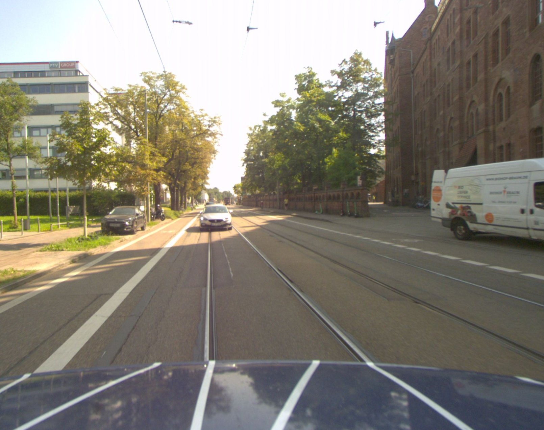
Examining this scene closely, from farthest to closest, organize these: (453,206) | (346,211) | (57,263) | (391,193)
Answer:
(391,193)
(346,211)
(453,206)
(57,263)

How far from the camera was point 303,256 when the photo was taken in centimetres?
919

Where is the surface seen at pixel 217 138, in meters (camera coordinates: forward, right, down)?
(33.23, -6.40, -8.51)

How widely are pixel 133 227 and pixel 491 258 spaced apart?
1414 cm

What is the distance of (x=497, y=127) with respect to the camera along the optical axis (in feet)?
79.5

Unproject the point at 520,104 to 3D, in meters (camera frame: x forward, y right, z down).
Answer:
(20.44, 13.55, -6.28)

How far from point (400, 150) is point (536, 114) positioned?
3381cm

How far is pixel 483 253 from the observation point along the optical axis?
34.2ft

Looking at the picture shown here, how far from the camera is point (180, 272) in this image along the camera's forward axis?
283 inches

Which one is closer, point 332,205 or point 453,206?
point 453,206

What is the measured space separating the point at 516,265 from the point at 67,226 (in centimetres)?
2174

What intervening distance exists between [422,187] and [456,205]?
3510 cm

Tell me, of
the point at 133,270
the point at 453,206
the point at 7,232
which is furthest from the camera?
the point at 7,232

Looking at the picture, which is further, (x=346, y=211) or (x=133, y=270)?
(x=346, y=211)

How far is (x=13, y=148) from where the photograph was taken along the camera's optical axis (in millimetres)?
15960

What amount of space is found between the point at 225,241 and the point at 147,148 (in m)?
11.6

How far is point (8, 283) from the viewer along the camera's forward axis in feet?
19.3

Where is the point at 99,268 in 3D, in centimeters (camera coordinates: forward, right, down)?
(766, -475, 148)

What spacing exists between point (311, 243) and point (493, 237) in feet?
17.7

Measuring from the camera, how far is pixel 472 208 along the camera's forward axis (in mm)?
11662

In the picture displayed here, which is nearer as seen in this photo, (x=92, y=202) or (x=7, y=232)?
(x=7, y=232)

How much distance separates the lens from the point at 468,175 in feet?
39.4

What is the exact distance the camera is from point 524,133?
20093 mm
